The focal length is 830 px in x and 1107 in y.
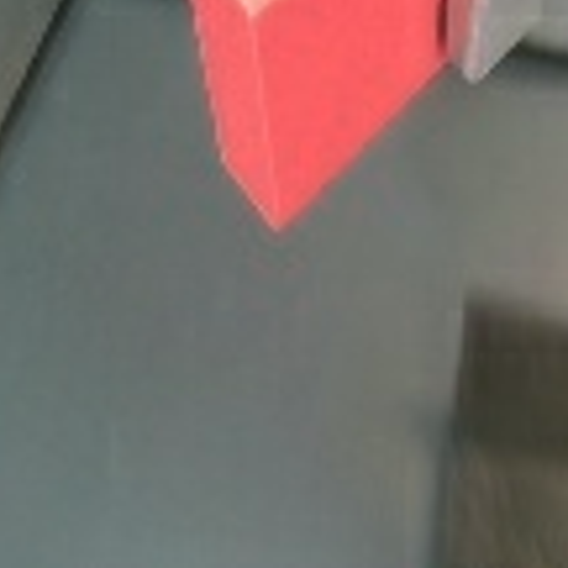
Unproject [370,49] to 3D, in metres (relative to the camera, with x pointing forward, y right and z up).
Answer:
(0.124, 0.013, 0.027)

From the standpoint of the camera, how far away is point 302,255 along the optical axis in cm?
33.7

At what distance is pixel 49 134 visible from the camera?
370 millimetres

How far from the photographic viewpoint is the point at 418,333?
1.046ft

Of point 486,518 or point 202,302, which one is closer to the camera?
point 486,518

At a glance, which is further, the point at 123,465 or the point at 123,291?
the point at 123,291

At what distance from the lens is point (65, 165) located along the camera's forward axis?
0.362 m

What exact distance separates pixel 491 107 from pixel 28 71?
0.679 feet

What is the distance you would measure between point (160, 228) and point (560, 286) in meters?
0.163

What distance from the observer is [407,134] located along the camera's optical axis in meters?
0.357

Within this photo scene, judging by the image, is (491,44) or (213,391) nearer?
(491,44)

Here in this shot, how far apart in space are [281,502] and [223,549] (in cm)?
2.3

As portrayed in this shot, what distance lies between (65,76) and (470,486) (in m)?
0.225

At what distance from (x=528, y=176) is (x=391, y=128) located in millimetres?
62

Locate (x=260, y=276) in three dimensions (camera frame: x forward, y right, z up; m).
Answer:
(0.335, -0.009, 0.003)

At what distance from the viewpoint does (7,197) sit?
358 millimetres

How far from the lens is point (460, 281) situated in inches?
12.84

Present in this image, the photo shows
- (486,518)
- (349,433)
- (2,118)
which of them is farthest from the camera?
(2,118)

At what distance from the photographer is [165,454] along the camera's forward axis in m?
0.309

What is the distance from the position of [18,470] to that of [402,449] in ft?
0.446

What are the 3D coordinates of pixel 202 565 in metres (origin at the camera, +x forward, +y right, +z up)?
(0.293, -0.026, -0.070)

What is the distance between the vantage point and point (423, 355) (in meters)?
0.316

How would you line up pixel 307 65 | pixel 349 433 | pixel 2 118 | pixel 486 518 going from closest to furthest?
pixel 307 65, pixel 486 518, pixel 349 433, pixel 2 118
